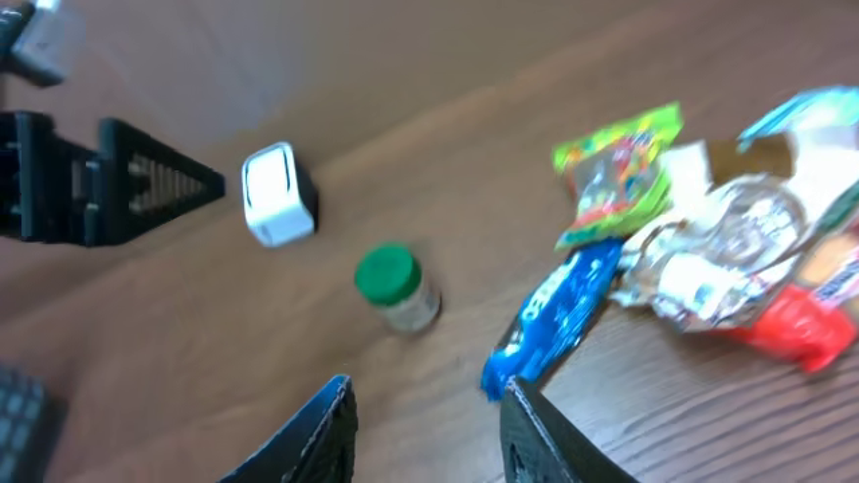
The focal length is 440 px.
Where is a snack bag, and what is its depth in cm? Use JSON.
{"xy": [619, 185], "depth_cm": 42.0}
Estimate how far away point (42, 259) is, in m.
0.77
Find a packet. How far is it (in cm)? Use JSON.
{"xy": [550, 326], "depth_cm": 39.5}
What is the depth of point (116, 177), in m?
0.23
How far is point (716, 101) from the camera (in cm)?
51.0
